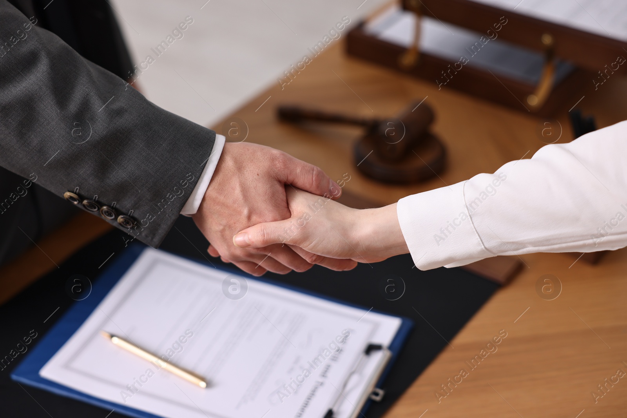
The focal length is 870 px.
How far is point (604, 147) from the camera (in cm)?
76.4
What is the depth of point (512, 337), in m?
0.853
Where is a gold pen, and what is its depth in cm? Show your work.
Pixel: (154, 360)
Opposite edges: (100, 332), (205, 386)
Span in the image = √((205 − 100)² + (386 − 332)²) = 118 px
Physical span ≈ 11.4 cm
Depth = focal length × physical span ÷ span in the image = 870 × 11.4 ÷ 118 = 84.1 cm
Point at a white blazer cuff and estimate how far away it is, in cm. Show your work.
Pixel: (440, 228)
Opposite edges: (411, 196), (469, 261)
Span in the image = √((469 − 411)² + (261 − 196)²) = 87 px
Physical span ≈ 8.1 cm
Depth = focal length × physical span ÷ span in the image = 870 × 8.1 ÷ 87 = 81.0 cm
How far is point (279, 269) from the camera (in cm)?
93.8
